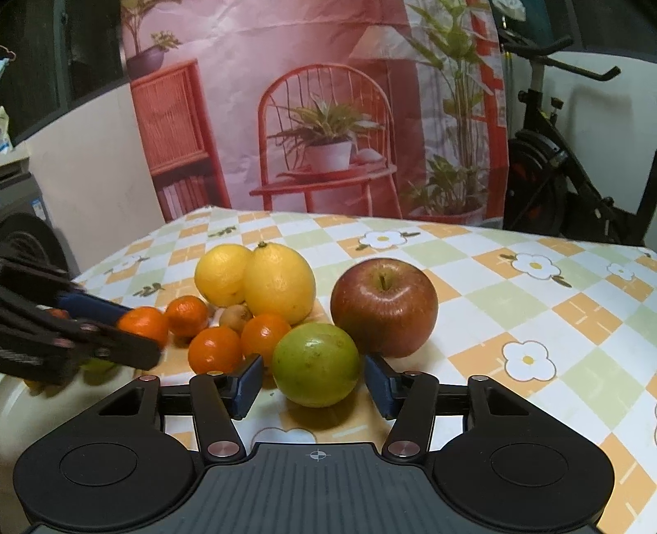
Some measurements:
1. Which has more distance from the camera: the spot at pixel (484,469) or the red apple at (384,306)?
The red apple at (384,306) is further away.
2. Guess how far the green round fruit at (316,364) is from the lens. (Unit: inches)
Depth: 5.1 in.
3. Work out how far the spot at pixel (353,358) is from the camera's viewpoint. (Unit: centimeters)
The spot at pixel (353,358) sits about 13.6 cm away.
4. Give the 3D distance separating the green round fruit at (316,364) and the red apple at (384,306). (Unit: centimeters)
Roughly 5.3 cm.
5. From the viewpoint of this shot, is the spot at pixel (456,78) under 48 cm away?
no
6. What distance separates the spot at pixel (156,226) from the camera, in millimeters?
Maybe 1079 mm.
